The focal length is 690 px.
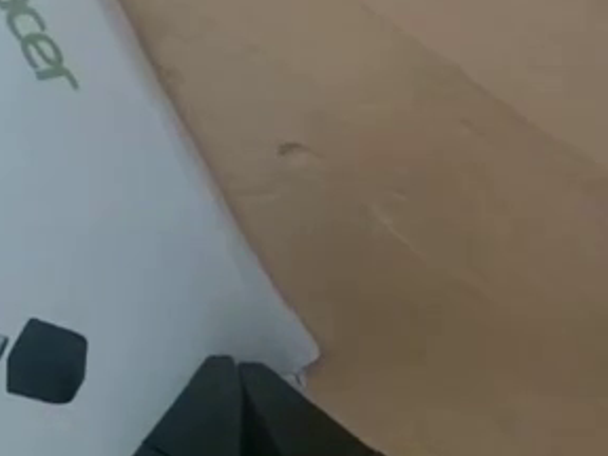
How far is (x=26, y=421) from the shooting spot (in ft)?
0.325

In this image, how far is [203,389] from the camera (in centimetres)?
8.4

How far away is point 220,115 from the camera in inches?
4.01

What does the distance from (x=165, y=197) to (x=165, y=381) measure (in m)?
0.027

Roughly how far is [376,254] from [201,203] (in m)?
0.026

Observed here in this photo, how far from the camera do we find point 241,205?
0.103 m

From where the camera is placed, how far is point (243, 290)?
9.9cm

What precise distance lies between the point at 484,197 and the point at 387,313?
0.069 ft

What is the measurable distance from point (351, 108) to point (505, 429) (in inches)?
2.01

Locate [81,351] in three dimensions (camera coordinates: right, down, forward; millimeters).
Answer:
(-33, 19, 99)

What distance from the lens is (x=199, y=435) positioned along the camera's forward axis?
0.233ft

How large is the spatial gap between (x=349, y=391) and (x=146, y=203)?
0.135 ft

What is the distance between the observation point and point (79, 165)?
9.7cm

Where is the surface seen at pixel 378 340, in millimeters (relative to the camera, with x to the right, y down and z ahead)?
(11, 17, 103)

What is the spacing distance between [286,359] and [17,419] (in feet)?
0.139

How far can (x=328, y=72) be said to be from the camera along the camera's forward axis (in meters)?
0.101

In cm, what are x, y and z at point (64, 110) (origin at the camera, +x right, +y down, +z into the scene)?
(-3.5, -1.7, 9.7)

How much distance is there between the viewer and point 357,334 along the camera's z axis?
0.103 meters
